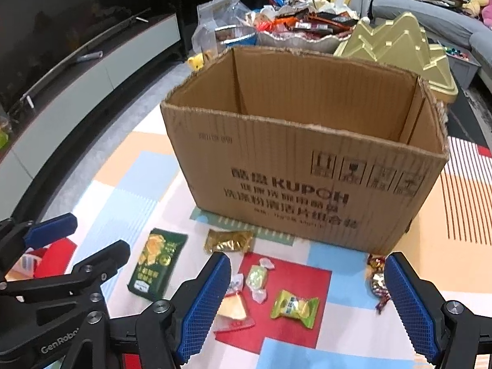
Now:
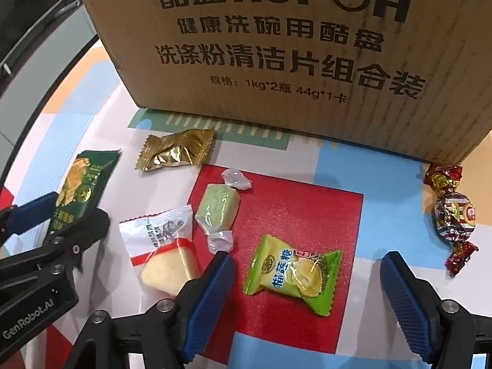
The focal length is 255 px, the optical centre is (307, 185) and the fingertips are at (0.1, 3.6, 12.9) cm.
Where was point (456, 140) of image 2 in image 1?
[381, 244]
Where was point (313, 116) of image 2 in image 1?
[307, 231]
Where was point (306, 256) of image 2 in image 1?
[302, 299]
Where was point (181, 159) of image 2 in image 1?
[234, 248]
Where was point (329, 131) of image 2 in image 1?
[316, 237]
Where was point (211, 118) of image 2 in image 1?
[247, 223]
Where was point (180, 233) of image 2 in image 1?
[238, 288]
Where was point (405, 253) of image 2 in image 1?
[354, 300]
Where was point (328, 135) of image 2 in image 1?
[315, 239]
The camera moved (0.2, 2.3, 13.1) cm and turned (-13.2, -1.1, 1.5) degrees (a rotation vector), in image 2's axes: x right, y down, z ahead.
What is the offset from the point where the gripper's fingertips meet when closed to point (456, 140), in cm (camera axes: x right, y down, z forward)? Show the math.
Match in image 1: (381, 244)
Lens distortion: too large to triangulate
Depth: about 11.4 cm
Right of the camera: about 7.7 cm
Down from the camera: about -2.3 cm
Offset = (right, down, depth) - fingertips = (7.7, -2.3, 11.4) - (0.1, 3.6, 12.9) = (7.6, -5.9, -1.5) cm
Would the fingertips close on that exact spot? no
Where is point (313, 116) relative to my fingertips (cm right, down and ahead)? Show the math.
Match in image 1: (307, 231)
Lens distortion: small
Without the rotation = (307, 231) rotated by (13.2, 1.1, -1.5) degrees = (312, 172)
Disparity in y = 172 - 116 = 56 px
Pixels from centre = 172 - 185 = -13 px
Depth = (focal length * move down - pixels from centre * move ahead) / disparity = (255 * 2.3 - (-13) * 13.1) / 56 = (586.5 - (-170.3)) / 56 = 756.8 / 56 = 13.5 cm
Right of the camera = (x - centre x) * depth / focal length = (313 - 307) * 13.5 / 255 = 0.3 cm
Down from the camera = (y - centre y) * depth / focal length = (116 - 185) * 13.5 / 255 = -3.7 cm
Offset = (right, down, depth) - fingertips = (0.3, -3.7, 13.5) - (0.1, 3.6, 12.9) = (0.2, -7.3, 0.6) cm
Would the fingertips close on that exact spot? no
